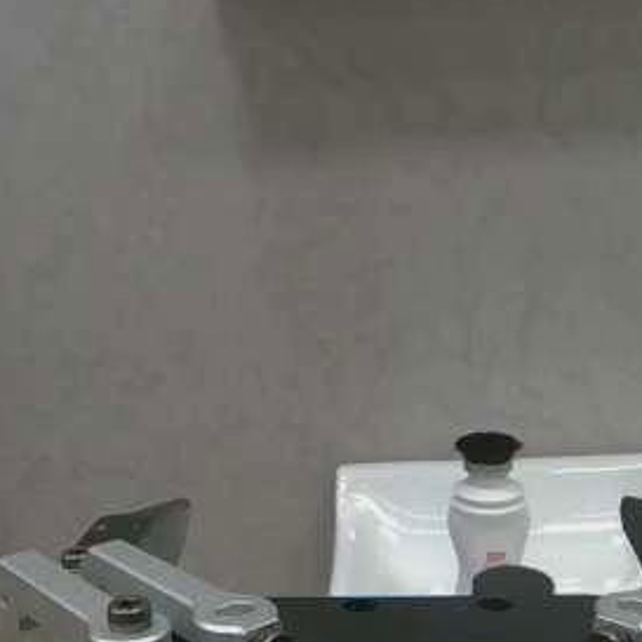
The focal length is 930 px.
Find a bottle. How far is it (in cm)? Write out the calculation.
Location: (490, 516)
Opposite edges: (450, 510), (527, 510)
Apparent size = 527 - 450 = 77 px
Physical size ≈ 4.0 cm
Depth = focal length × physical size / apparent size = 930 × 4.0 / 77 = 48.3 cm
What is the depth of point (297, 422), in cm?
70.7
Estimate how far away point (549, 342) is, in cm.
69.6
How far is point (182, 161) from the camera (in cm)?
68.1
